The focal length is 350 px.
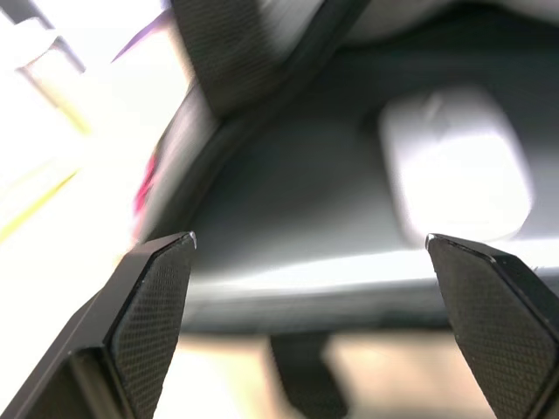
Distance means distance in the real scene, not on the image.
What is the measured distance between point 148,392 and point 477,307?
2.89 inches

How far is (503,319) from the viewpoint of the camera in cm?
6.8

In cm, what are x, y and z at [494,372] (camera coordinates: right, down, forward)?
(4.5, 3.5, 7.0)

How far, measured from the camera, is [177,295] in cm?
8.6

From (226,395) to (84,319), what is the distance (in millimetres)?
137

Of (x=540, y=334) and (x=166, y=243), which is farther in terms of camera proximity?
(x=166, y=243)

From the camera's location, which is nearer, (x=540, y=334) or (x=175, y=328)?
(x=540, y=334)

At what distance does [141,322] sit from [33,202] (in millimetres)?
383

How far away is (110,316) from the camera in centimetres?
6.0

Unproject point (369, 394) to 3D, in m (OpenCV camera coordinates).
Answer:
(0.041, 0.085, 0.154)

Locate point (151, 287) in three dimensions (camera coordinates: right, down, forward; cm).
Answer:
(-2.6, 1.7, 7.0)

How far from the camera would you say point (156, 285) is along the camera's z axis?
0.239 feet

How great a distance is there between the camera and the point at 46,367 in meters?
0.054

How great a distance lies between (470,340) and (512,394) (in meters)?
0.016

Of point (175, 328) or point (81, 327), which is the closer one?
point (81, 327)

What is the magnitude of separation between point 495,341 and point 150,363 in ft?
0.235

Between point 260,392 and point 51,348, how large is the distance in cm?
13.6

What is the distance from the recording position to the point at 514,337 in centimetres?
6.5

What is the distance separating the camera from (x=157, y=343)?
72mm

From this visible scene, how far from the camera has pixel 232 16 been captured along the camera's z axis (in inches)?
3.76

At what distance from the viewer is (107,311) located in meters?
0.061
